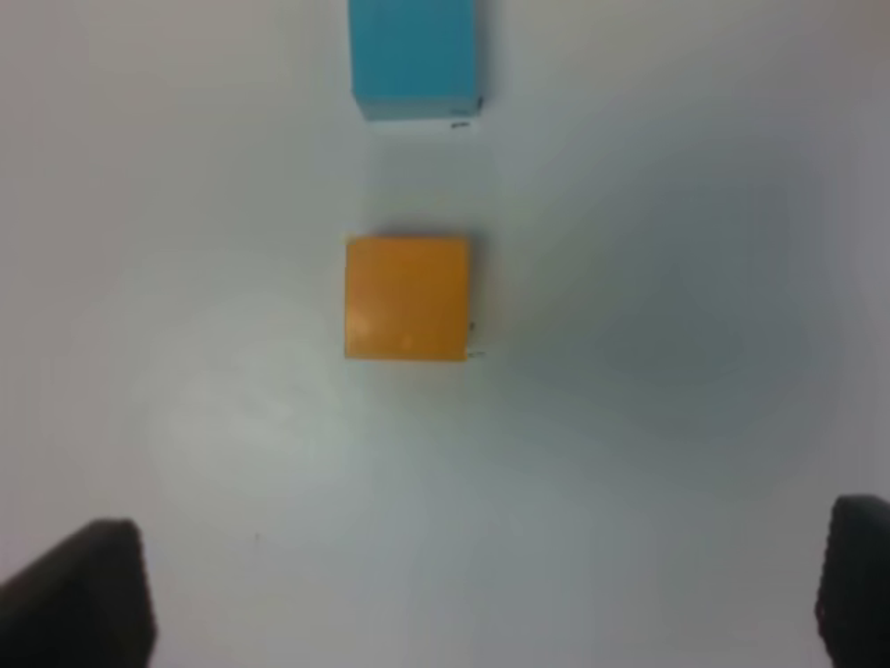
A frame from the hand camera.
1. Operator question: is the orange cube at pixel (406, 295) on the right of the gripper? Write 1 for yes and 0 for no.
0
2. Calculate the gripper-frame translation, excluding approach, that aligns the gripper with the blue cube at pixel (412, 56).
0.008 m to the left, 0.050 m up
3. how much further does the gripper need to advance to be level with the blue cube at pixel (412, 56)
0.195 m
